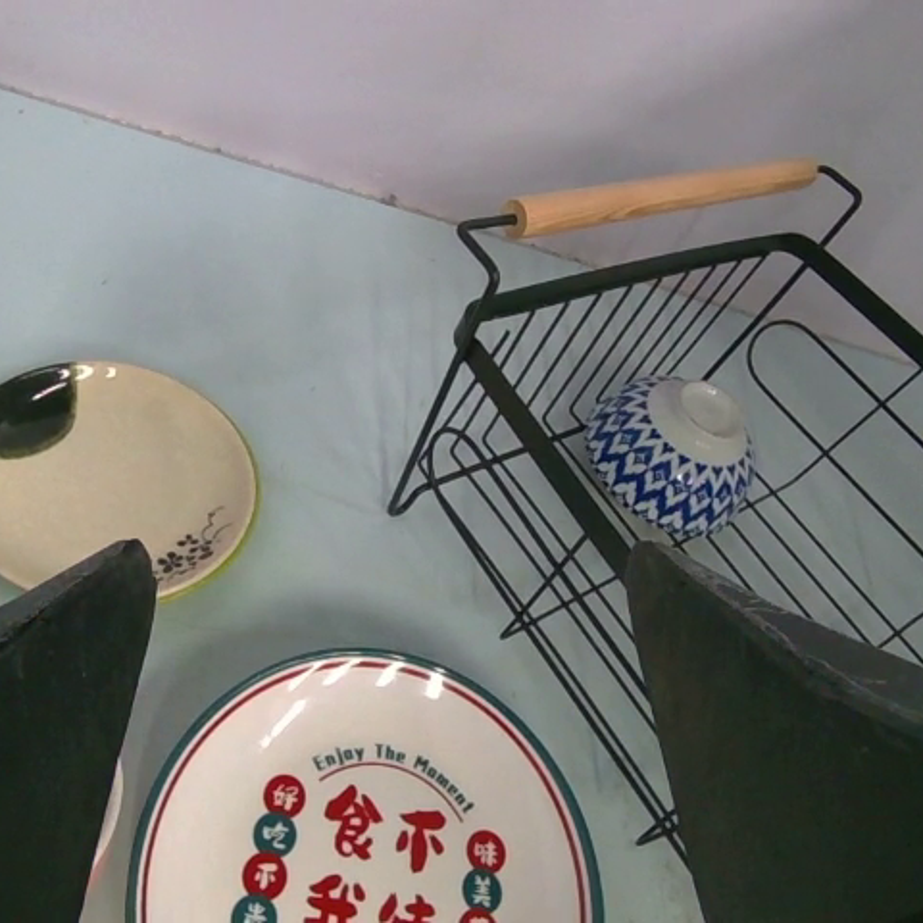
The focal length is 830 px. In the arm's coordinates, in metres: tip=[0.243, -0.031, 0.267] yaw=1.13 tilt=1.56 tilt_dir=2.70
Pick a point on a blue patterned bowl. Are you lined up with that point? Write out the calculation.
Blue patterned bowl: at (670, 447)
Where the gripper would land if it went straight down: (212, 869)
Error right in the image ≈ 0.237 m
Error up in the image ≈ 0.242 m
Image right, in the arm's axes = (cos(yaw), sin(yaw)) = (cos(1.13), sin(1.13)) = (0.427, 0.904)
Image up, in the arm's axes = (-sin(yaw), cos(yaw)) = (-0.904, 0.427)
Move = error right × image right + error up × image up = 0.237 × (0.427, 0.904) + 0.242 × (-0.904, 0.427) = (-0.118, 0.318) m
Goal = tip + move = (0.243, -0.031) + (-0.118, 0.318) = (0.125, 0.287) m
Length of the move = √((-0.118)² + 0.318²) = 0.339 m
Lined up (within 0.02 m)? 0.339 ≥ 0.02, so no
